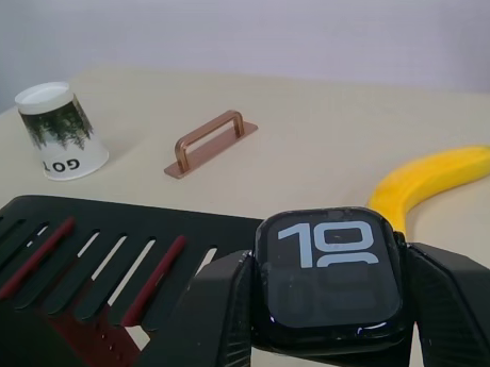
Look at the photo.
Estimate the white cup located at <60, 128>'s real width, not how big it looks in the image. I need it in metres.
0.065 m
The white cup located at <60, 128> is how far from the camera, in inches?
18.0 in
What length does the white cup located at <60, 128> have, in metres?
0.111 m
